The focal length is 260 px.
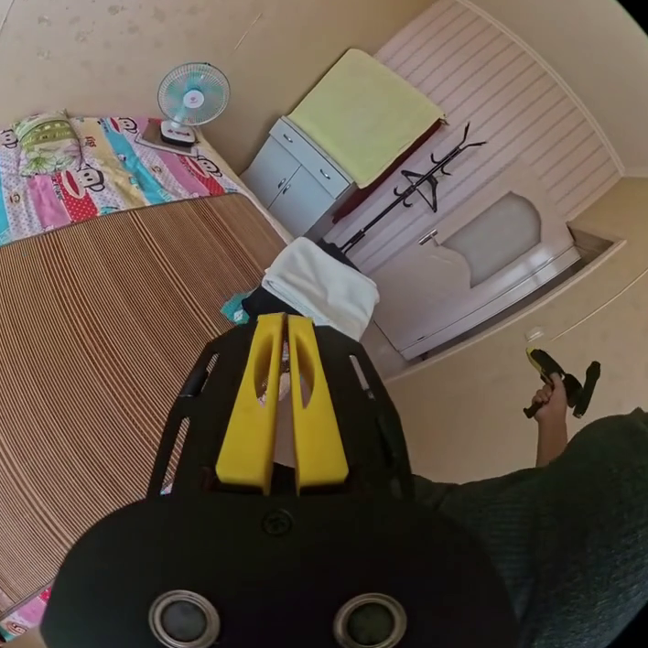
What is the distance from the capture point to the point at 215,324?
2.372 ft

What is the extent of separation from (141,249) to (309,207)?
4.988 ft

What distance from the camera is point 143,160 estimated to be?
2.646 feet

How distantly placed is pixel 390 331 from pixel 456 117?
2062 millimetres

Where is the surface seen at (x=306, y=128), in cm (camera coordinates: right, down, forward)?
(-9.9, -157.1, 172.3)

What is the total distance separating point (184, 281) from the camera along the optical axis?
0.716 m

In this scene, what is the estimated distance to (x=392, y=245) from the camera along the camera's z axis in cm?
226.2

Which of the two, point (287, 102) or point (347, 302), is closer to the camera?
point (347, 302)

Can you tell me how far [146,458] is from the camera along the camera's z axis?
42.6cm

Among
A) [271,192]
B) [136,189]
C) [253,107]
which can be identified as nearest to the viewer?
[136,189]

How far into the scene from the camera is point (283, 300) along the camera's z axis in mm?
709

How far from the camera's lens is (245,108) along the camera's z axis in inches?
54.44

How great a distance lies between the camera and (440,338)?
2.372 meters

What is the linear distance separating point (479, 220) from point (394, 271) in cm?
88.7

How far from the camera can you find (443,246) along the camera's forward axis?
205.9 cm

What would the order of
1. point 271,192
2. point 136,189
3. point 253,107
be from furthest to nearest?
1. point 271,192
2. point 253,107
3. point 136,189

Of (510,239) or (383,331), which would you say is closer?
(510,239)

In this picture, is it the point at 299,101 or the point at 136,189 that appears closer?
the point at 136,189

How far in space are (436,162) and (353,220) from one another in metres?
0.913

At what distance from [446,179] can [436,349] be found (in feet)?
5.059

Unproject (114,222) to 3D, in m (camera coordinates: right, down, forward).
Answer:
(-0.670, -0.334, 0.619)

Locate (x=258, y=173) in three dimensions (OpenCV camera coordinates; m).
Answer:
(-0.535, -1.303, 1.950)

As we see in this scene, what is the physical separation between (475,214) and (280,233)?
167.4 centimetres
